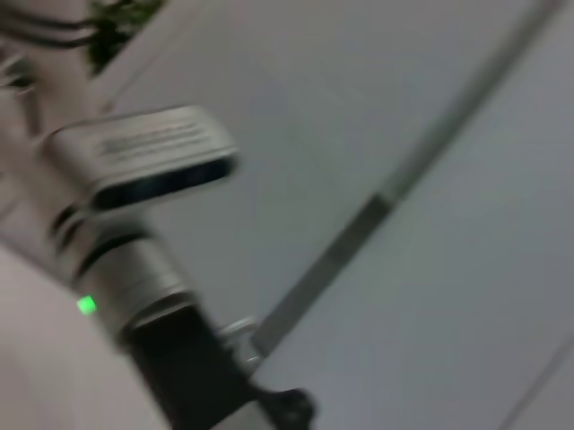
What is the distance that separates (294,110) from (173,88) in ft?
0.665

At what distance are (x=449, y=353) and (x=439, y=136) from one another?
0.415m

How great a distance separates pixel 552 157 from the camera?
90.4cm

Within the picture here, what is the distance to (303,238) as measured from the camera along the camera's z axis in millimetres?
1006

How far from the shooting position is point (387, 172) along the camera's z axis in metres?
1.006

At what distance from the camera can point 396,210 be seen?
3.356 feet

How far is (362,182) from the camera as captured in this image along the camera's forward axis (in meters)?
1.005

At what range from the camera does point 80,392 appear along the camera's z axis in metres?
0.523

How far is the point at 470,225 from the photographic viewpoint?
91.9cm

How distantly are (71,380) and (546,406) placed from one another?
1.864 ft

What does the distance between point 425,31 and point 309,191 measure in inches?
13.37

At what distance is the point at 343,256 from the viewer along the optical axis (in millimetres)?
1025

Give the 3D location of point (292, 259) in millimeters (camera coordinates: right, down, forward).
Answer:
(-1, 80, 1011)

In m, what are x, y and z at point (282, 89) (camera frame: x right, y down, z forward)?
(-0.017, -0.211, 0.900)

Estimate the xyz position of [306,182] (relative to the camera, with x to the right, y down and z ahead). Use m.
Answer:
(0.024, -0.061, 0.970)

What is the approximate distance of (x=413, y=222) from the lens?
991 millimetres

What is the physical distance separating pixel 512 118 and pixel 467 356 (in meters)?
0.443

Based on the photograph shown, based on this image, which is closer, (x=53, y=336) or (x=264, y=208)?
(x=53, y=336)

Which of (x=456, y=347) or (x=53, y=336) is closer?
(x=53, y=336)

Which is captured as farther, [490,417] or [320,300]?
[320,300]

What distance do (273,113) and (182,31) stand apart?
191 mm
